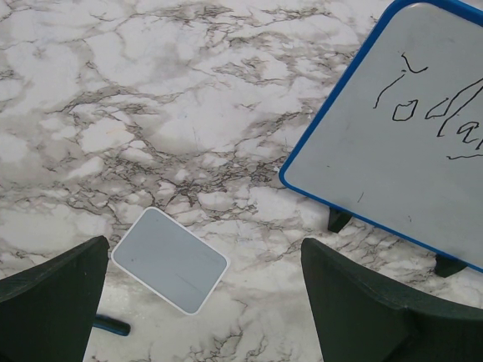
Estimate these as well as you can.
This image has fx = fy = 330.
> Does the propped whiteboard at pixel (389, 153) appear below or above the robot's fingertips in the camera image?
The propped whiteboard at pixel (389, 153) appears above the robot's fingertips in the camera image.
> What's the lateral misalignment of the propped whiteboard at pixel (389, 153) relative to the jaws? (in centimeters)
15.6 centimeters right, more or less.
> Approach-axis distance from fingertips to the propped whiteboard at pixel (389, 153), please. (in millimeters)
136 millimeters along the approach axis.
